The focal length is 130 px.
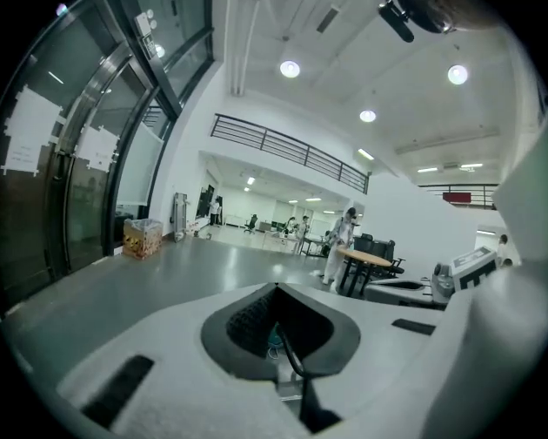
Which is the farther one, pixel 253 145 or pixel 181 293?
pixel 253 145

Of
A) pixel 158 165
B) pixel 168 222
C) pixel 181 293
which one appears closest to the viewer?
pixel 181 293

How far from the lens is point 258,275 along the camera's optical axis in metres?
2.195

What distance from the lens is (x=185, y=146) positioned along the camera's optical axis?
2.380 metres

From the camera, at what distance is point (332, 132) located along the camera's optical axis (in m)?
4.540

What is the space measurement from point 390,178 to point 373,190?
0.843 m

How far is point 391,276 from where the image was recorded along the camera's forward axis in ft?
9.686

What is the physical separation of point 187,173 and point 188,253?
80.26 inches

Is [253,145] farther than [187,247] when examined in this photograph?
Yes

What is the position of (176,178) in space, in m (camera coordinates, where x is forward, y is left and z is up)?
(2.424, 2.137, 0.904)

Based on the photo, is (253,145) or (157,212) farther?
(253,145)

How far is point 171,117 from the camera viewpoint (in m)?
1.829

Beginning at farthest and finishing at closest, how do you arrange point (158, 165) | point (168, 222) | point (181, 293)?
point (168, 222)
point (158, 165)
point (181, 293)

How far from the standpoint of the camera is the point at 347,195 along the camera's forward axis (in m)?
4.712

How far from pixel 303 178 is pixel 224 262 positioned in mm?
3361

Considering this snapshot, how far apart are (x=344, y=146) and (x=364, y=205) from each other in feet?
8.702

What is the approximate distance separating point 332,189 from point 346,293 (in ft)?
11.740

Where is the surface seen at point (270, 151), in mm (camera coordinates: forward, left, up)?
(3894, 99, 2171)

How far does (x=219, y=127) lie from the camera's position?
3.384 metres

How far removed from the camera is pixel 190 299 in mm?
1153

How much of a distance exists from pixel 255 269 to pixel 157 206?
2267 mm

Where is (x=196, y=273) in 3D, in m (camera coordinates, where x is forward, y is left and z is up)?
(1.681, 1.137, -0.795)

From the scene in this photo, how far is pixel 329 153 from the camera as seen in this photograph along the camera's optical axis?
4587 mm
